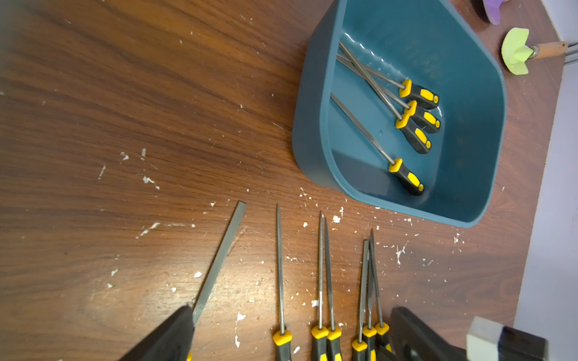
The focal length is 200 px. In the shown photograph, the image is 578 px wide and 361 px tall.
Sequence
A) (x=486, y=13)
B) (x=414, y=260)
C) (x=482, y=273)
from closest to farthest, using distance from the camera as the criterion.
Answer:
(x=414, y=260)
(x=486, y=13)
(x=482, y=273)

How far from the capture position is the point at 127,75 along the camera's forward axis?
0.133m

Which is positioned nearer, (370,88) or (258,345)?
(258,345)

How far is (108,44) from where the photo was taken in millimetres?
127

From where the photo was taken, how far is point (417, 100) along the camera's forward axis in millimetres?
248

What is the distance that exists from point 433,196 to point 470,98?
123 mm

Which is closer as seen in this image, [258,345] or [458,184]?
[258,345]

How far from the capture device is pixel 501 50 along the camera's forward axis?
358mm

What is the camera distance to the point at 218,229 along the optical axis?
0.166 meters

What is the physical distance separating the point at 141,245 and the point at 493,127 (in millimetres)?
379

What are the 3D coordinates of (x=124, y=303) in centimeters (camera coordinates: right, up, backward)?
(-11.5, -7.1, -14.1)

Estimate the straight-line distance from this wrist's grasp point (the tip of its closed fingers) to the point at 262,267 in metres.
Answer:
0.095

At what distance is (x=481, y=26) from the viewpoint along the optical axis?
32.4cm

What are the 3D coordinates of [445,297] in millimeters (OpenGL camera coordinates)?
(268, -163, -345)

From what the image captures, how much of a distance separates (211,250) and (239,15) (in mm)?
177

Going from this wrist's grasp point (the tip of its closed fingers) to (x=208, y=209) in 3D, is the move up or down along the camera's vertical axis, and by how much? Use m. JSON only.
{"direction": "up", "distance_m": 0.039}

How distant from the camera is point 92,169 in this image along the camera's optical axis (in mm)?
129

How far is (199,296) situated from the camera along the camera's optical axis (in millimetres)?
162

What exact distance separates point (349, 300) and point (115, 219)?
23.7cm

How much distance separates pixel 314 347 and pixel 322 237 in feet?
0.355

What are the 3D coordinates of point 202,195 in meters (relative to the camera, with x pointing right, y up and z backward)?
(-0.068, -0.001, -0.159)

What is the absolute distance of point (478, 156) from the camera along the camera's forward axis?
0.823 ft

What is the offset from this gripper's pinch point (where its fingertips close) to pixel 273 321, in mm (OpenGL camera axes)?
(-16, -64, -101)

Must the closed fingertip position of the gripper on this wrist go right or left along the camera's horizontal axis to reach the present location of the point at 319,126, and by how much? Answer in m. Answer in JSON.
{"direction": "right", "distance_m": 0.018}

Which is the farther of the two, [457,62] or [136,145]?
[457,62]

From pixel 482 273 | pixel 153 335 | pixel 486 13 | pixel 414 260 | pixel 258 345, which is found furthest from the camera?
pixel 482 273

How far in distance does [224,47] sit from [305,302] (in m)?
0.229
